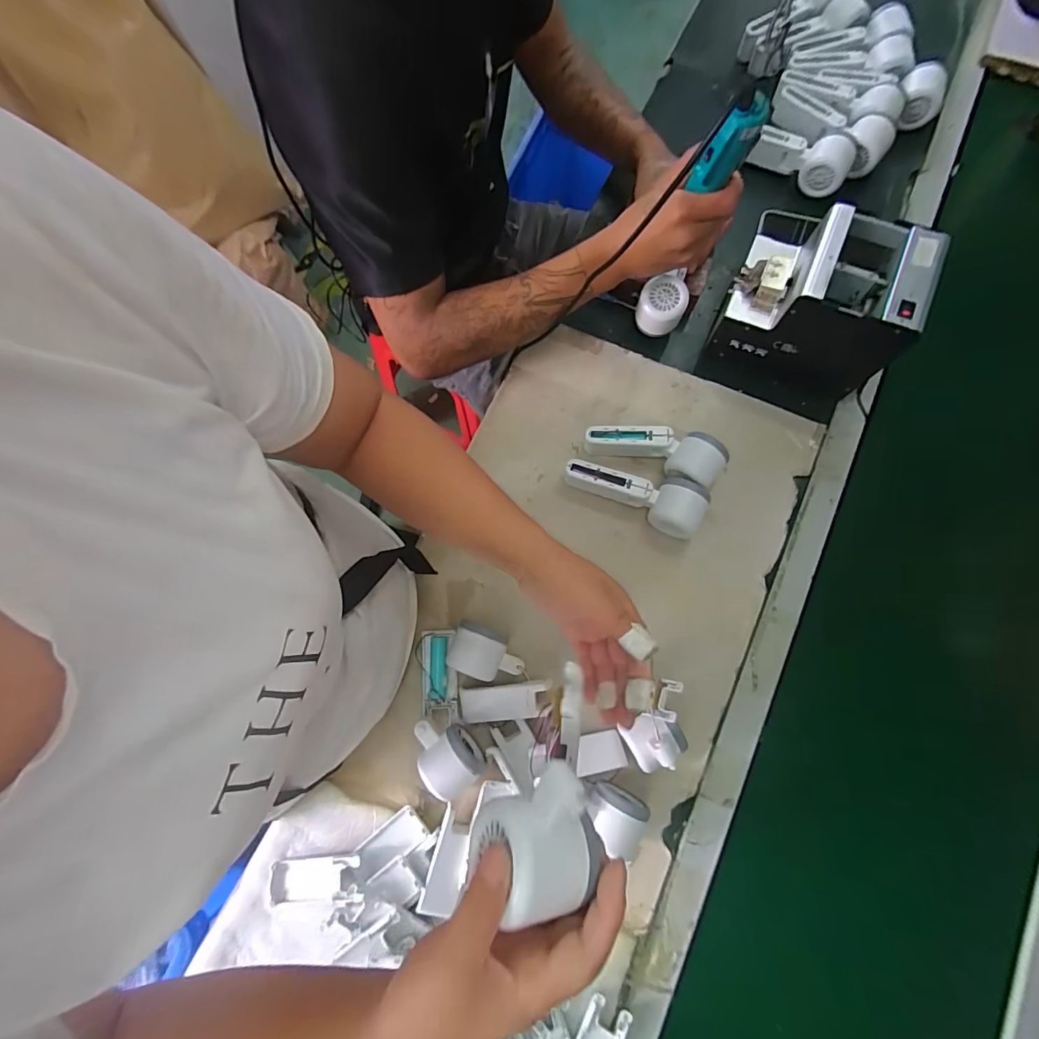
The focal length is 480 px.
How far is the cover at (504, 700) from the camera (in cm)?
52.5
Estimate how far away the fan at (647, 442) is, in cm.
57.7
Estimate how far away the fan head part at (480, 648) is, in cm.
52.7
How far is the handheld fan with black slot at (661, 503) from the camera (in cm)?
56.4
